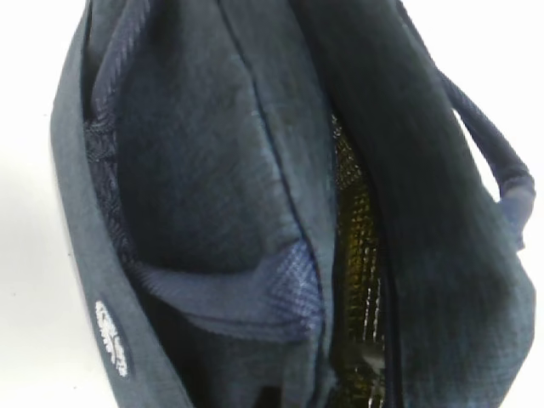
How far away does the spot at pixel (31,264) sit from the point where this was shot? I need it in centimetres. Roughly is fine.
26 centimeters.

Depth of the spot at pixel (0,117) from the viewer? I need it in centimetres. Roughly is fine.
26 centimeters.

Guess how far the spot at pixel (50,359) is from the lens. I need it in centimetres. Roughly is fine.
25 centimeters.

